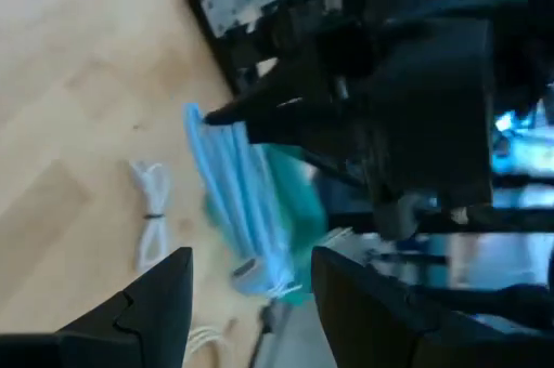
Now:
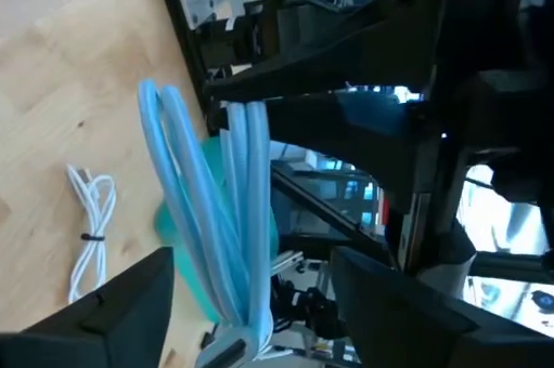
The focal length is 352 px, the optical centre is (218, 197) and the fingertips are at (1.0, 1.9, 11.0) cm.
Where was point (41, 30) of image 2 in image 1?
[102, 59]
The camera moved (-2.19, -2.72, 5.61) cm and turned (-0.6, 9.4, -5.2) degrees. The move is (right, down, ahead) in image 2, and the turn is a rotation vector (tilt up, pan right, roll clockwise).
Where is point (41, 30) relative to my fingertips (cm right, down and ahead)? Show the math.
Same point in image 1: (102, 59)
Lens distortion: small
Corrected for the turn = (102, 59) rotated by (0.6, -9.4, 5.2) degrees = (48, 32)
Shift in x = 48 − 41 = 7 px, too small to triangulate
Depth by eye ≈ 26.2 cm
Right of the camera ≈ -13.3 cm
Down from the camera ≈ -12.6 cm
Offset = (right, down, depth) − fingertips = (-13.3, -12.6, 26.2) − (1.0, 1.9, 11.0) = (-14.3, -14.5, 15.2) cm
Is that point where the fingertips would close? no
